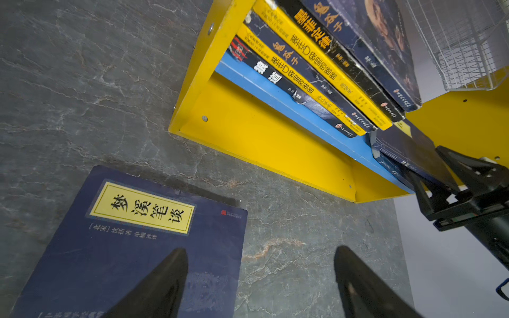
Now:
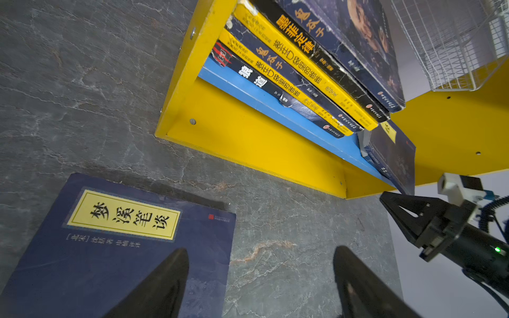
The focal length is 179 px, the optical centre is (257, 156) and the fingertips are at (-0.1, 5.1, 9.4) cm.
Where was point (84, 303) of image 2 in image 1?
[105, 290]
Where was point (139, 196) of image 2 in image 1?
[155, 190]
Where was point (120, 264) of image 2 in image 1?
[138, 254]
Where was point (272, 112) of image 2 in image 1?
[285, 108]
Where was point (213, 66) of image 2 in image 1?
[230, 61]
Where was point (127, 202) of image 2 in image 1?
[145, 195]
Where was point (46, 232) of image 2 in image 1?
[70, 221]
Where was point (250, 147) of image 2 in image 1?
[260, 146]
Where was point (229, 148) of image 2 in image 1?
[240, 146]
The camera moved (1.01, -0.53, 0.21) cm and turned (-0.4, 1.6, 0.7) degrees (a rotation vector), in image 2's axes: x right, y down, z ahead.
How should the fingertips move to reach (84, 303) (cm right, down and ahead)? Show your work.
Match in image 1: (105, 290)
Lens distortion: small
Without the rotation = (105, 290) rotated by (0.4, -1.6, -0.7) degrees = (99, 293)
Parallax in x = 99 - 84 = 15 px
Pixels from centre = 99 - 257 = -158 px
Depth = (focal length · move right - pixels from centre · move ahead) / parallax = (179 · 1.01 - (-158) · 0.21) / 15 = (180.79 - (-33.18)) / 15 = 213.97 / 15 = 14.3 cm
Right of the camera ≈ -13.9 cm
Down from the camera ≈ 11.0 cm
From the fingertips = (right, down, depth) - fingertips = (-13.9, 11.0, 14.3) - (-0.1, 5.1, 9.4) = (-13.8, 5.9, 4.9) cm
If I closed now, would that point be between the fingertips? no
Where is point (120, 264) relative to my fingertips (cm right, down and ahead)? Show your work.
Match in image 1: (138, 254)
Lens distortion: small
Without the rotation = (138, 254) rotated by (0.4, -1.6, -0.7) degrees = (132, 256)
Parallax in x = 132 - 120 = 12 px
Pixels from centre = 132 - 257 = -125 px
Depth = (focal length · move right - pixels from centre · move ahead) / parallax = (179 · 1.01 - (-125) · 0.21) / 12 = (180.79 - (-26.25)) / 12 = 207.04 / 12 = 17.3 cm
Right of the camera ≈ -13.4 cm
Down from the camera ≈ 9.8 cm
From the fingertips = (right, down, depth) - fingertips = (-13.4, 9.8, 17.3) - (-0.1, 5.1, 9.4) = (-13.3, 4.7, 7.9) cm
If I closed now, would that point be between the fingertips? no
